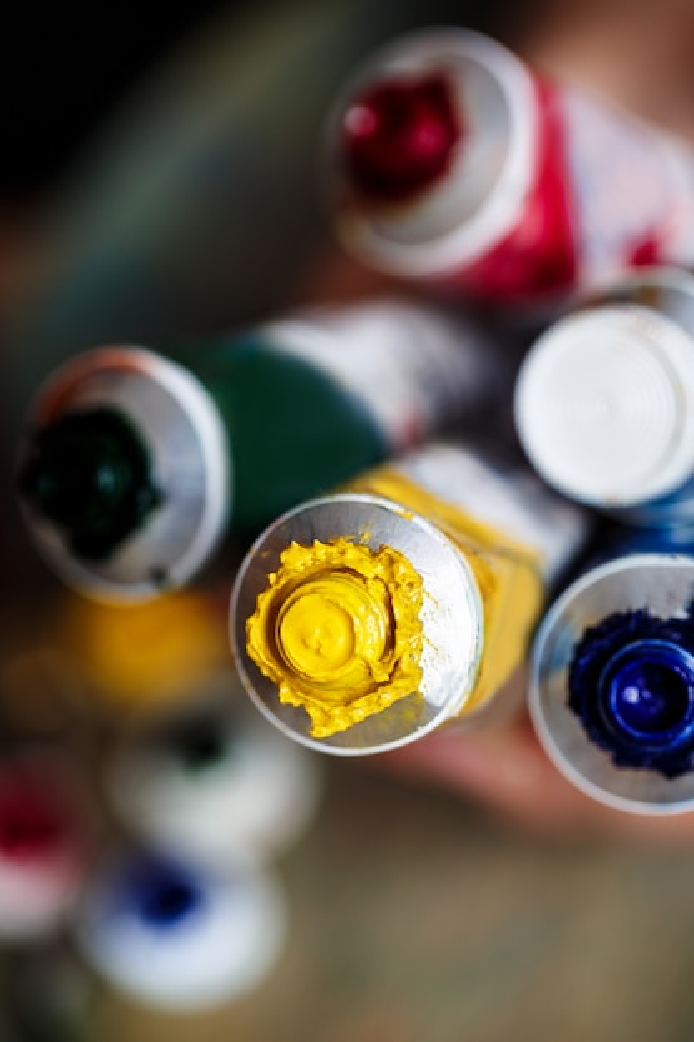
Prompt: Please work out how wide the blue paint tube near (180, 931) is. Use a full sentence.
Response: The true width of the blue paint tube near (180, 931) is 24 mm.

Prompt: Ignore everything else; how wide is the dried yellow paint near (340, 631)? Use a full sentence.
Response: The dried yellow paint near (340, 631) measures 19 mm across.

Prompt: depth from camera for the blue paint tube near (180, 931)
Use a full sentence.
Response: Seen from the camera, the blue paint tube near (180, 931) lies at a depth of 252 mm.

